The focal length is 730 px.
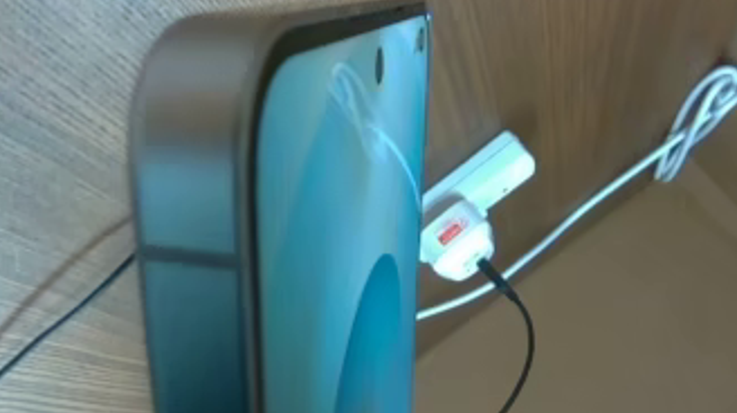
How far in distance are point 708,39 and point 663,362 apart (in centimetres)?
38.3

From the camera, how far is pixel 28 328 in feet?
1.197

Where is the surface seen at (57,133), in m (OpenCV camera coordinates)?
(-0.122, -0.028, 0.283)

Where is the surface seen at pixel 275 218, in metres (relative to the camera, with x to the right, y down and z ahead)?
(-0.008, 0.001, 0.061)

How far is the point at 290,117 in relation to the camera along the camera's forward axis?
0.063 meters

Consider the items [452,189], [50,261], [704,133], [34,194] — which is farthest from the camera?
[704,133]

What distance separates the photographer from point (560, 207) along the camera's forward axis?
0.750m

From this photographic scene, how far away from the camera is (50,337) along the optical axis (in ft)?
1.259

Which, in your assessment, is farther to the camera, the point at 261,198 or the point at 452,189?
the point at 452,189

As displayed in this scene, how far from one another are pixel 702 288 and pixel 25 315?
748 millimetres

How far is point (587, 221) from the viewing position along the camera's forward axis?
862 millimetres

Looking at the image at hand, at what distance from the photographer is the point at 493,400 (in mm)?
878

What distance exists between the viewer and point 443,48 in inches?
15.90

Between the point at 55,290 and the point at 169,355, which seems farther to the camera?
the point at 55,290

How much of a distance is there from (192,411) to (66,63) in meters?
0.234

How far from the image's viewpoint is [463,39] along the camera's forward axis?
0.408m

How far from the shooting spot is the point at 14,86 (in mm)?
255

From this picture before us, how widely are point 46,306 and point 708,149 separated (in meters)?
0.727

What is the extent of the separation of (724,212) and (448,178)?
1.613 ft

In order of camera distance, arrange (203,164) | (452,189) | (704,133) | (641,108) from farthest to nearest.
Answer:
(704,133)
(641,108)
(452,189)
(203,164)

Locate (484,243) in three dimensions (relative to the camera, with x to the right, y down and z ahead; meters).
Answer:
(0.080, 0.027, 0.519)

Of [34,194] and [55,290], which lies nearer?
[34,194]

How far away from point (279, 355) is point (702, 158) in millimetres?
883
